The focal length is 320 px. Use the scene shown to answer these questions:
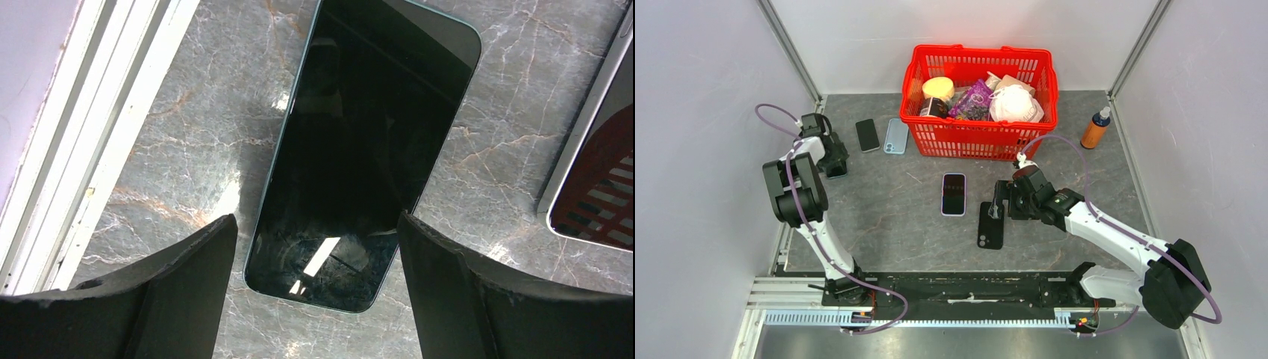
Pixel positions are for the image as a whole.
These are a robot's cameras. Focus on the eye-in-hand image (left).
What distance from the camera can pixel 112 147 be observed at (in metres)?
0.152

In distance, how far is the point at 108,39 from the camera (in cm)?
13.8

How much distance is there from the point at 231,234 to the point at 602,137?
0.548 feet

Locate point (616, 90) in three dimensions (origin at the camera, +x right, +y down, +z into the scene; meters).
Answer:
(0.125, -0.038, 0.135)

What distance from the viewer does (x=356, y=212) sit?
0.156m

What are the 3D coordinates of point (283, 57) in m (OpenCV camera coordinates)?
(-0.017, -0.053, 0.140)

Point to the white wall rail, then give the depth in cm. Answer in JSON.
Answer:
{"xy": [97, 127], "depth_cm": 14.9}

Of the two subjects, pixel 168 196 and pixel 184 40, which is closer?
pixel 184 40

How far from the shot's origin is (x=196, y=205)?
0.527ft

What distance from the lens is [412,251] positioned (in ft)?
0.412

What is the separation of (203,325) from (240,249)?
6.5 centimetres

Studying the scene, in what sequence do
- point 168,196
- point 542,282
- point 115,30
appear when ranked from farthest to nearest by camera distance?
point 168,196 > point 115,30 > point 542,282

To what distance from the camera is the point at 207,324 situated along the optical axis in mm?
108

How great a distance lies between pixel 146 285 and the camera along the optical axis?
71mm

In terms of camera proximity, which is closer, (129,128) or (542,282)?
(542,282)

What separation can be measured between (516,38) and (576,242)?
10.9 cm

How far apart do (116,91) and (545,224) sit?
0.682 feet

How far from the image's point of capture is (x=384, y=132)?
0.144 meters
